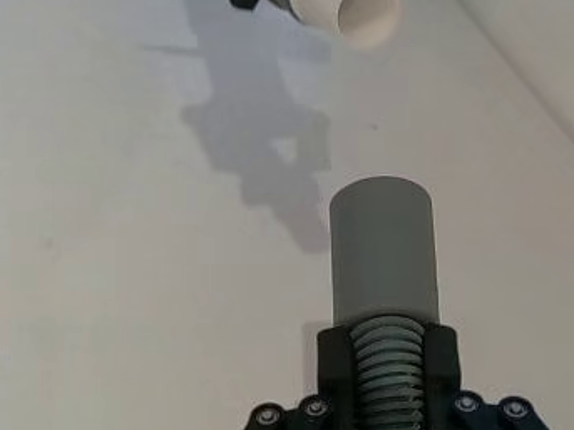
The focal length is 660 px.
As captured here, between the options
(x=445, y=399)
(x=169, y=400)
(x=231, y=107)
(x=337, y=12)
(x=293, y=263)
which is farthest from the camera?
(x=231, y=107)

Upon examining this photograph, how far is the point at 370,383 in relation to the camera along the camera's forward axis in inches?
5.89

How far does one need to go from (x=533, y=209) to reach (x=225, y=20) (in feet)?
0.88

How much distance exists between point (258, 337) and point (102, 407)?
0.08 m

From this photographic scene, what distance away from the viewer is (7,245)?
0.33 meters

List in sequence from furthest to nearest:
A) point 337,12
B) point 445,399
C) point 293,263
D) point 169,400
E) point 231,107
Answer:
point 231,107
point 293,263
point 169,400
point 337,12
point 445,399

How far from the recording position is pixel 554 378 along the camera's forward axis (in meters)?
0.33

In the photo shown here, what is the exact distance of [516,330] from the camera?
35.1 cm

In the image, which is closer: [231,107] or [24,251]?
[24,251]

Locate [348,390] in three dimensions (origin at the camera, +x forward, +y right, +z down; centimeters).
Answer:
(14.5, 1.4, 4.0)

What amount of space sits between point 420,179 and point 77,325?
232 mm

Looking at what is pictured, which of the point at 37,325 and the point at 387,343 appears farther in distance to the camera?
the point at 37,325

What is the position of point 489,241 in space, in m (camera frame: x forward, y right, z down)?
(0.400, 0.126, 0.017)

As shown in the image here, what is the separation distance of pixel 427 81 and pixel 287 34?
0.12 metres

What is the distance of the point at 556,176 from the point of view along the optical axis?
0.47m

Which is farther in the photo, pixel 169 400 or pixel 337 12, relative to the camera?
pixel 169 400

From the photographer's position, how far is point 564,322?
14.27 inches

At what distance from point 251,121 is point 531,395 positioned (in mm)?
241

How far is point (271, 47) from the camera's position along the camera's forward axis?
0.50 m

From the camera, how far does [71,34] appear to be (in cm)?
46.4

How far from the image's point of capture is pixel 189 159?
39.7 centimetres

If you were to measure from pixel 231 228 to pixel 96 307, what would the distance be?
0.281ft

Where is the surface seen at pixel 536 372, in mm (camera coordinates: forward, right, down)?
(333, 133, 84)
